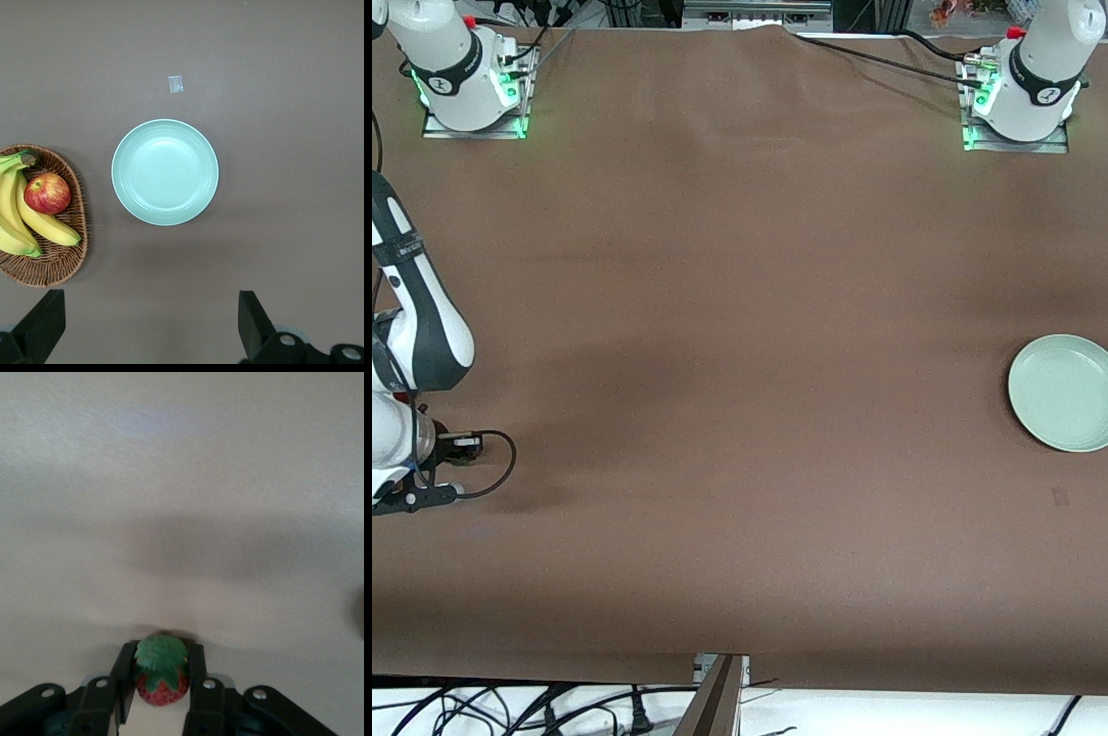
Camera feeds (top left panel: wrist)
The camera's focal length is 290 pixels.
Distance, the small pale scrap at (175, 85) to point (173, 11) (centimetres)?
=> 12.9 centimetres.
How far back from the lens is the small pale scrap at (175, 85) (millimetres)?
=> 546 millimetres.
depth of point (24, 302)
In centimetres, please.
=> 60.6 centimetres.
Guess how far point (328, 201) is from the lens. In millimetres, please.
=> 573 millimetres.
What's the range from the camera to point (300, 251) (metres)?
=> 0.586 metres.
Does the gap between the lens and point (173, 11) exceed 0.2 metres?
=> Yes.
